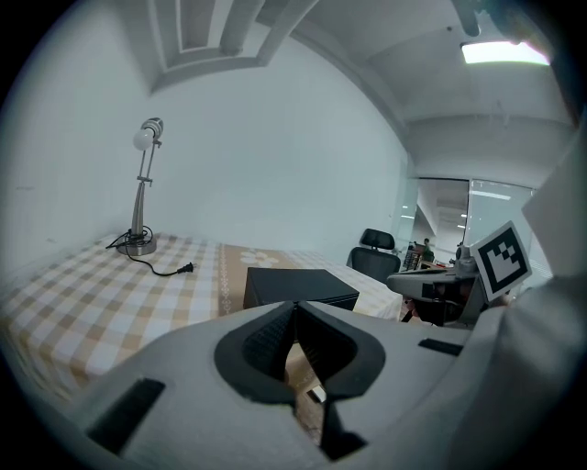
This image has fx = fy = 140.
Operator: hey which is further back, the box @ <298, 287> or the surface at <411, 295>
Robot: box @ <298, 287>
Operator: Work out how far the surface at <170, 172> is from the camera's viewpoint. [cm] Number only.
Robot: 47.5
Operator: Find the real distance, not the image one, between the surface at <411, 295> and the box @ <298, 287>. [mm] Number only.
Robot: 179
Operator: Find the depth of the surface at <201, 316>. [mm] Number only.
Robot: 211
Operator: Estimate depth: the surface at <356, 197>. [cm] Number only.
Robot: 111.7
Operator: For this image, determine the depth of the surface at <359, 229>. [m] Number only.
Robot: 1.223
